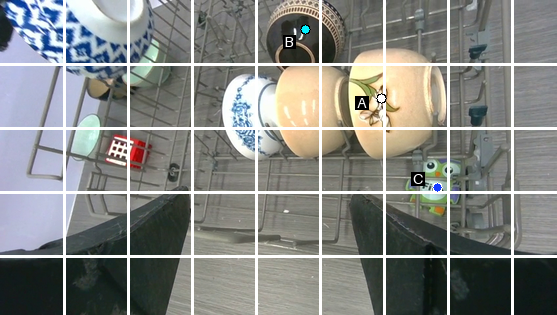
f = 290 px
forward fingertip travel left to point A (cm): 12.3
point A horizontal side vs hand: right
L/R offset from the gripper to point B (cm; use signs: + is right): 4.2
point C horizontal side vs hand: right
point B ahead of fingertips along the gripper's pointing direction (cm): 26.7
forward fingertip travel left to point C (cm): 10.0
